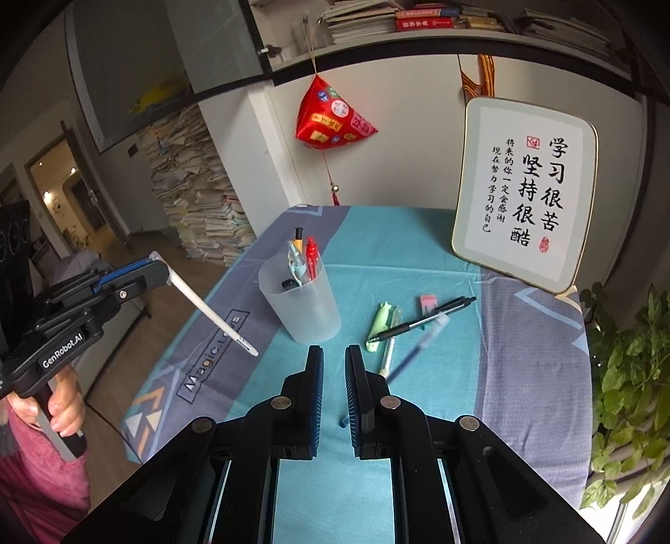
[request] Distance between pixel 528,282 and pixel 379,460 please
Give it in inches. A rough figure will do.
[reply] 11
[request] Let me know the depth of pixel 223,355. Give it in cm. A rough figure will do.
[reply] 32
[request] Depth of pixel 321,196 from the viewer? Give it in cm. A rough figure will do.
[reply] 80
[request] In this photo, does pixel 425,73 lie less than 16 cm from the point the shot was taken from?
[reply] nope
